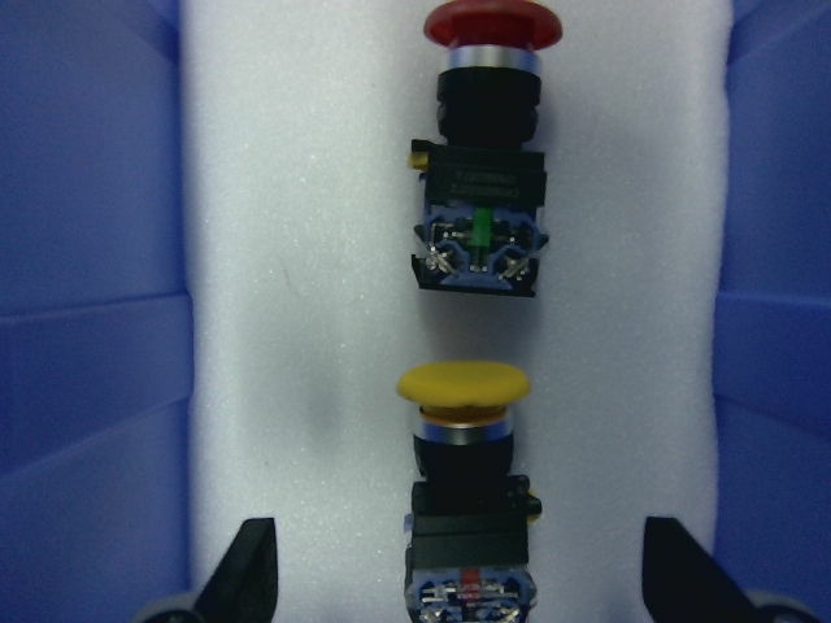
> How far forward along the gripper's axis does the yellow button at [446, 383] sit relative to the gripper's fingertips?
1.6 cm.
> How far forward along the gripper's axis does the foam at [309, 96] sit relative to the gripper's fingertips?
4.2 cm.
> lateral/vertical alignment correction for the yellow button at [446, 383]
Left by 0.5 cm; up by 3.6 cm.
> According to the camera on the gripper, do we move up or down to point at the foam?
Up.
